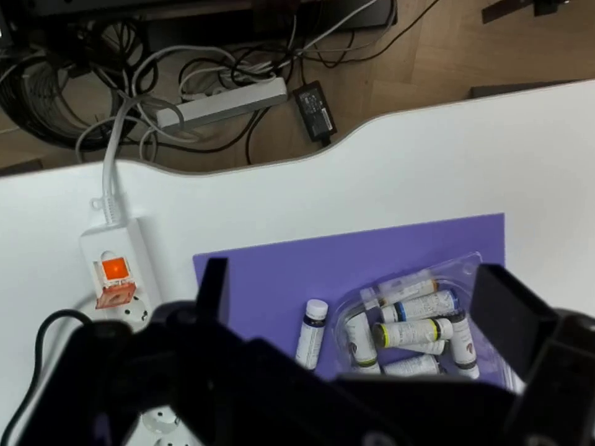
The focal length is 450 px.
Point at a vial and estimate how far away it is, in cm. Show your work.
Position in the image: (427, 330)
Edges: (373, 336), (452, 329)
Span in pixels = √((452 − 373)² + (336 − 329)²) = 79 px
Real span ≈ 8.3 cm
Depth = focal length × real span / span in pixels = 450 × 8.3 / 79 = 47.3 cm
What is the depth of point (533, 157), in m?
0.455
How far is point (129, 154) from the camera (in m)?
1.157
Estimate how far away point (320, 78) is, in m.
1.135
